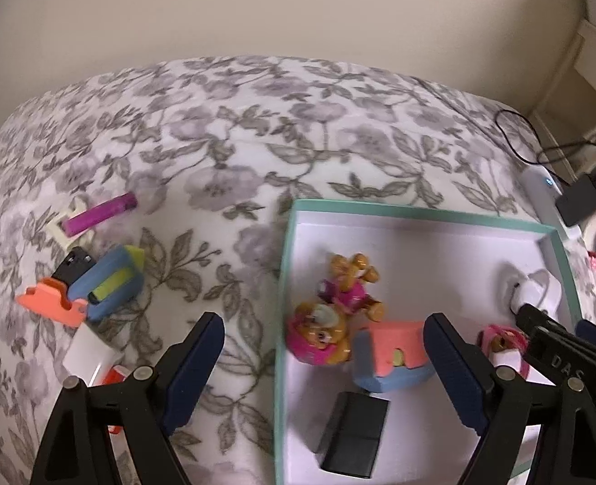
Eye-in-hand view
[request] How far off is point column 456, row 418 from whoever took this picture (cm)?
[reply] Depth: 15.7cm.
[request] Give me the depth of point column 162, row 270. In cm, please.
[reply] 21.3cm or so.
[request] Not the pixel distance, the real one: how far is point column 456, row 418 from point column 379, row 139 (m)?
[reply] Straight line: 0.291m.
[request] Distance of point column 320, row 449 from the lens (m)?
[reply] About 0.139m.
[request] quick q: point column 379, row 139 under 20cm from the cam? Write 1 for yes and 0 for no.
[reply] 0
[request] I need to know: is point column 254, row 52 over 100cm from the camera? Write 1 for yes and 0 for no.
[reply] 0
